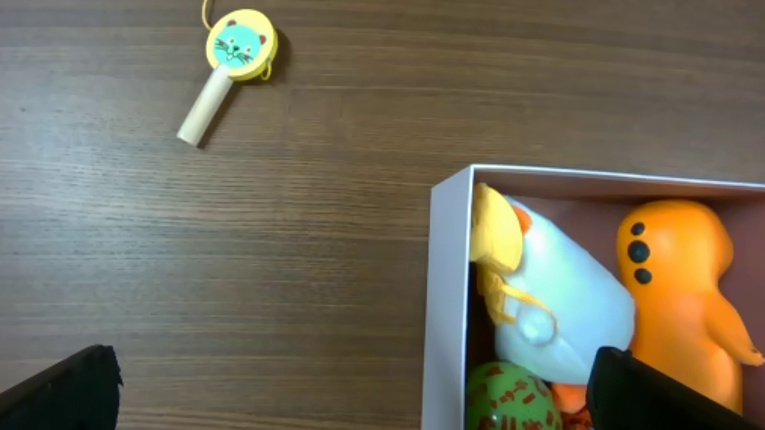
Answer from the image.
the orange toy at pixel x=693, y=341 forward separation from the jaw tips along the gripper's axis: 14.4 cm.
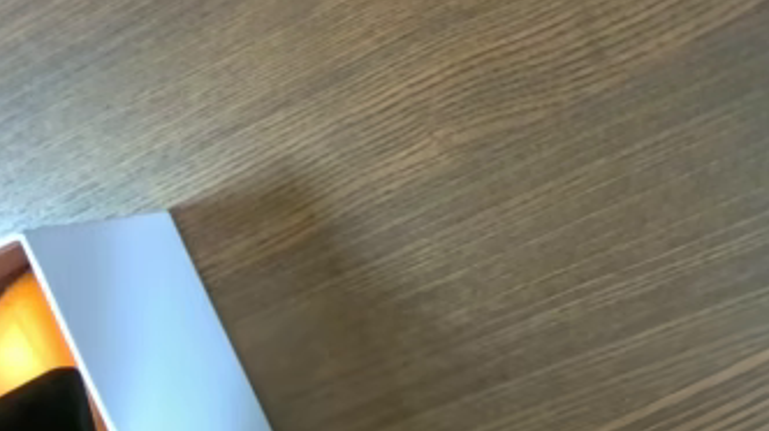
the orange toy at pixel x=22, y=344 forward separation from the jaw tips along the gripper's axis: 12.8 cm.
